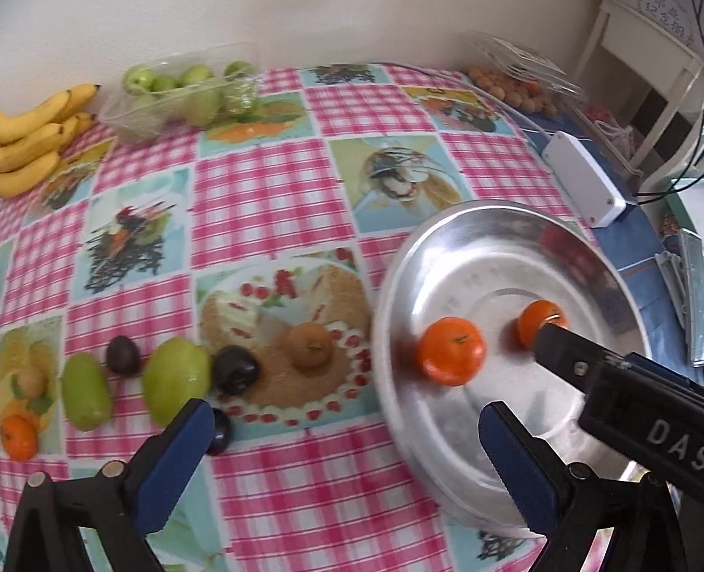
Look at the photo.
[request] What distance is point 173,481 from the camera at, in centimetres? Format: JSON
[reply] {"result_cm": 6.8}
[request] Estimate depth: point 556,146. I need it in centimetres. Format: JSON
[reply] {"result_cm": 28.9}
[request] Estimate how far from the lens point 223,280 is. I need it in centimetres. Format: JSON
[reply] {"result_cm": 20.4}
